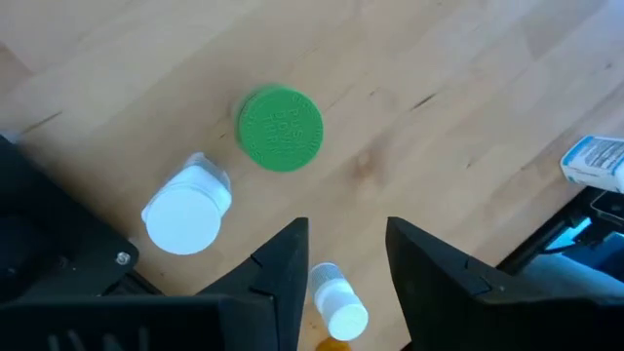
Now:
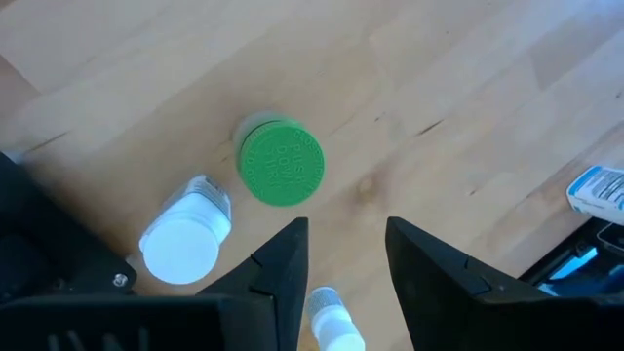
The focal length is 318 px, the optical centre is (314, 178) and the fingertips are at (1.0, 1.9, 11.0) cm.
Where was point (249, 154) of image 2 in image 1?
[248, 119]
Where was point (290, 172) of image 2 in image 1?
[289, 136]
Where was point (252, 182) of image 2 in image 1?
[251, 148]
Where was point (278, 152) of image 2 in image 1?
[276, 117]
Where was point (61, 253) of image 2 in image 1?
[63, 232]
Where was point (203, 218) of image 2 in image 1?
[203, 189]
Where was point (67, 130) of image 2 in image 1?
[63, 108]
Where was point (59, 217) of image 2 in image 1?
[60, 196]
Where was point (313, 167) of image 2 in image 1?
[312, 131]
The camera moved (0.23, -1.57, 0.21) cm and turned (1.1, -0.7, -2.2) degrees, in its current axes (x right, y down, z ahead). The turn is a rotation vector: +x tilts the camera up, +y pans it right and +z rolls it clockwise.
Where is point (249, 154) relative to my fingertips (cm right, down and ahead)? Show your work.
Same point in image 1: (248, 119)
Lens distortion: small
Corrected for the turn = (248, 119) rotated by (-1.1, 0.7, 2.2) degrees = (254, 123)
Disparity in y = 123 - 154 = -31 px
Pixels from centre = 123 - 178 = -55 px
Depth = (focal length * move down - pixels from centre * move ahead) / disparity = (318 * (-1.57) - (-55) * 0.21) / (-31) = (-499.26 - (-11.55)) / (-31) = -487.71 / (-31) = 15.7 cm
Right of the camera = (x - centre x) * depth / focal length = (249 - 314) * 15.7 / 318 = -3.2 cm
Down from the camera = (y - centre y) * depth / focal length = (154 - 178) * 15.7 / 318 = -1.2 cm
From the fingertips = (right, down, depth) - fingertips = (-3.2, -1.2, 15.7) - (1.0, 1.9, 11.0) = (-4.2, -3.1, 4.7) cm
Between the fingers? no
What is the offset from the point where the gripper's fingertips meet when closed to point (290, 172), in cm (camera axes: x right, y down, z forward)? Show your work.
Same point in image 1: (289, 136)
Lens distortion: small
Corrected for the turn = (289, 136) rotated by (-1.1, 0.7, 2.2) degrees = (294, 141)
Disparity in y = 141 - 172 = -31 px
Pixels from centre = 141 - 178 = -37 px
Depth = (focal length * move down - pixels from centre * move ahead) / disparity = (318 * (-1.57) - (-37) * 0.21) / (-31) = (-499.26 - (-7.77)) / (-31) = -491.49 / (-31) = 15.9 cm
Right of the camera = (x - centre x) * depth / focal length = (290 - 314) * 15.9 / 318 = -1.2 cm
Down from the camera = (y - centre y) * depth / focal length = (172 - 178) * 15.9 / 318 = -0.3 cm
From the fingertips = (right, down, depth) - fingertips = (-1.2, -0.3, 15.9) - (1.0, 1.9, 11.0) = (-2.2, -2.2, 4.9) cm
Between the fingers? no
